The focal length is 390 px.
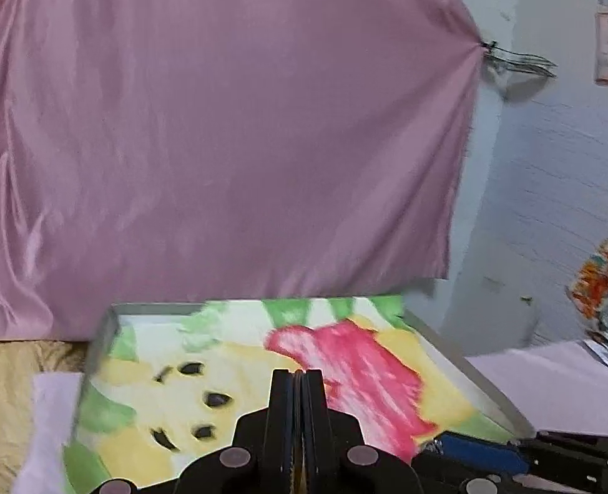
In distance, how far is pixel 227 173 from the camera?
97.7cm

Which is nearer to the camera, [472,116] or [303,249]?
[303,249]

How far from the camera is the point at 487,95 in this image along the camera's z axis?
1.303 meters

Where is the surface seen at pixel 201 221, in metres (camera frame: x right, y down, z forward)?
(-0.265, -0.068, 0.976)

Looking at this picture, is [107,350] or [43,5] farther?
[43,5]

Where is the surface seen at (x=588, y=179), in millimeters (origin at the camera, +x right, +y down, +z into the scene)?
(931, -247, 996)

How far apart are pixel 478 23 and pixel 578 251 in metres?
0.902

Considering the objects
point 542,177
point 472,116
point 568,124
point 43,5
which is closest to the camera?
point 43,5

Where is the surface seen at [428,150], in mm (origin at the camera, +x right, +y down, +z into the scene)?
(396, -315, 1158)

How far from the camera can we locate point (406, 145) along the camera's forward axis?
1.141 metres

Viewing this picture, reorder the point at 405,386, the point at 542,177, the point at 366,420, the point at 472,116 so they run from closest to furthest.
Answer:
the point at 366,420 < the point at 405,386 < the point at 542,177 < the point at 472,116

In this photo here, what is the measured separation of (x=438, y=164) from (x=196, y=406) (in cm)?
114.9

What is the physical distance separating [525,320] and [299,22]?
122.9cm

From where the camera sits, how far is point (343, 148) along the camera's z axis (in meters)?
1.083

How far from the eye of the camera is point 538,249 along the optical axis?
1.194 metres

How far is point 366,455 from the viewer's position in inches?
2.89

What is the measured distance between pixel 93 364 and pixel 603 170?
1358 millimetres

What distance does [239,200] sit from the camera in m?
1.008

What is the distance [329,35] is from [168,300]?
848 millimetres

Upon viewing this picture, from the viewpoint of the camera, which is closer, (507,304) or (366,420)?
(366,420)

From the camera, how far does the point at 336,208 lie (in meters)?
1.121

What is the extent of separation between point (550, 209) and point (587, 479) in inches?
50.07

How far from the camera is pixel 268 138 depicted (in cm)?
99.6
